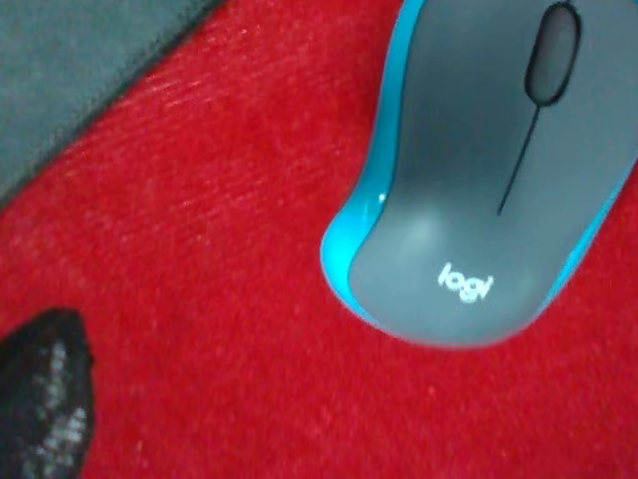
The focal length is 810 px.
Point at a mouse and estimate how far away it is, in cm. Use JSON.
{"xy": [525, 67], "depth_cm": 16.1}
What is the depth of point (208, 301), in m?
0.22
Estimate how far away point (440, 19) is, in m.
0.16
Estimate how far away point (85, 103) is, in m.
0.19
